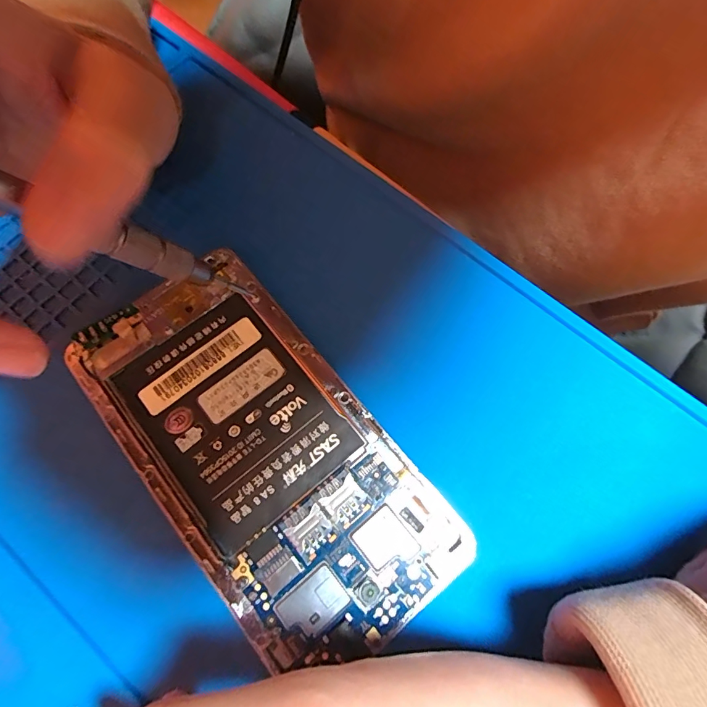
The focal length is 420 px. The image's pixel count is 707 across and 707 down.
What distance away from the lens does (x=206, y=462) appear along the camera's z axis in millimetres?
141

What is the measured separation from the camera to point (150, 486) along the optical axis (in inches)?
5.33

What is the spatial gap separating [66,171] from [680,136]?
22.3cm

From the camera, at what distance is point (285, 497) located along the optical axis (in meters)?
0.138

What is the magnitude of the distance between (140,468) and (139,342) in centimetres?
4.4

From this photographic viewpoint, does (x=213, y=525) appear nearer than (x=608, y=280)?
Yes

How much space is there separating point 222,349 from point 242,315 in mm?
14

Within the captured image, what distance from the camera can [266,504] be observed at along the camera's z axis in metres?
0.137

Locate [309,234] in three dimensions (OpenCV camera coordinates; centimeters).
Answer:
(-1.9, -5.0, 18.0)

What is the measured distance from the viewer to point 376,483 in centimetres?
13.6

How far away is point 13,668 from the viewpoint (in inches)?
4.91

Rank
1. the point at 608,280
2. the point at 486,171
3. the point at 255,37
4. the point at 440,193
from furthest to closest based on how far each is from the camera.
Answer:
the point at 255,37
the point at 440,193
the point at 486,171
the point at 608,280

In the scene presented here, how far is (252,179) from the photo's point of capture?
7.01 inches

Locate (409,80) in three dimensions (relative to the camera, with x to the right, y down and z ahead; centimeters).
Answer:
(3.8, -18.6, 29.0)

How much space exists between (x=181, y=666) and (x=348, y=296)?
0.437 feet

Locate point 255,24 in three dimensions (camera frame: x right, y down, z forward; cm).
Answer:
(-10.8, -36.5, 47.1)

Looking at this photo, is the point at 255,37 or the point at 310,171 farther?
the point at 255,37

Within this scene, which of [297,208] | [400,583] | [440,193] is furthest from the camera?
[440,193]

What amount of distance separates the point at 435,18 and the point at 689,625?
0.288 metres

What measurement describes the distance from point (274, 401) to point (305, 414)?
12mm

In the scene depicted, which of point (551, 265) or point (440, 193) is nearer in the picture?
point (551, 265)

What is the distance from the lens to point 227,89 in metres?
0.192

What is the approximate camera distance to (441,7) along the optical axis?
231 mm
